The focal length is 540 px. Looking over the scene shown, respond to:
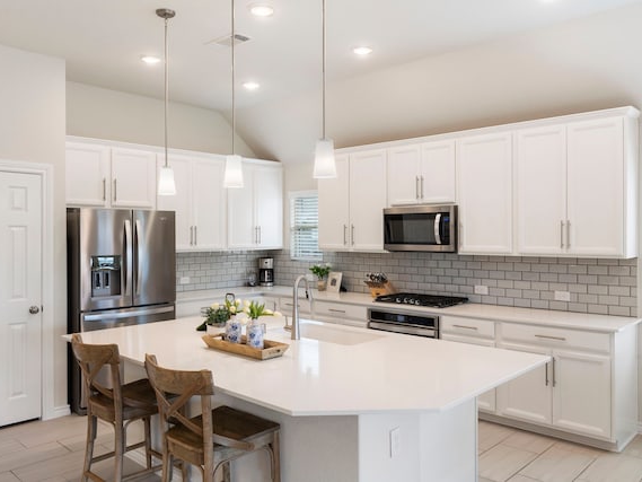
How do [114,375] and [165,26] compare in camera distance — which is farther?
[165,26]

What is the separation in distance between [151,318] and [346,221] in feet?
7.11

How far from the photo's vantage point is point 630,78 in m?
3.91

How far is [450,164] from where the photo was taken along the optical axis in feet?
15.9

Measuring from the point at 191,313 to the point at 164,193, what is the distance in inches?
94.2

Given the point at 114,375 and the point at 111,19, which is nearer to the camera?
the point at 114,375

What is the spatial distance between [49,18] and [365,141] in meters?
3.19

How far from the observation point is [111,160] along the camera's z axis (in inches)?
202

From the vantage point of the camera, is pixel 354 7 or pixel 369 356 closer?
pixel 369 356

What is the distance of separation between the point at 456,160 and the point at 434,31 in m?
1.25

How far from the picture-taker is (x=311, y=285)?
255 inches

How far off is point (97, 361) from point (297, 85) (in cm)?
342

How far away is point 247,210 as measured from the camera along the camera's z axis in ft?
21.0

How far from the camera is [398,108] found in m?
5.19

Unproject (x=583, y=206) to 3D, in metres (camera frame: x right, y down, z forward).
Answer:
(1.97, -0.26, 4.10)

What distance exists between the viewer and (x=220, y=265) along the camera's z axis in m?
6.53

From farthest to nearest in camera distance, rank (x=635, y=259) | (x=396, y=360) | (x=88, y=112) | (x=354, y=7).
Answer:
(x=88, y=112)
(x=635, y=259)
(x=354, y=7)
(x=396, y=360)

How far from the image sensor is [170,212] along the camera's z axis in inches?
204

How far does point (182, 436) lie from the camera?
2.49 metres

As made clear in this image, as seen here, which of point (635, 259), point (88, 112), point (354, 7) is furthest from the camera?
point (88, 112)

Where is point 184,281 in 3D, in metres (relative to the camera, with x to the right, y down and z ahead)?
(-1.55, 0.46, 6.17)

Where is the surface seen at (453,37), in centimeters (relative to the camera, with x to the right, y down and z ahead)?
(98, -150, 404)

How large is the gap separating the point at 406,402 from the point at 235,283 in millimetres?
4787
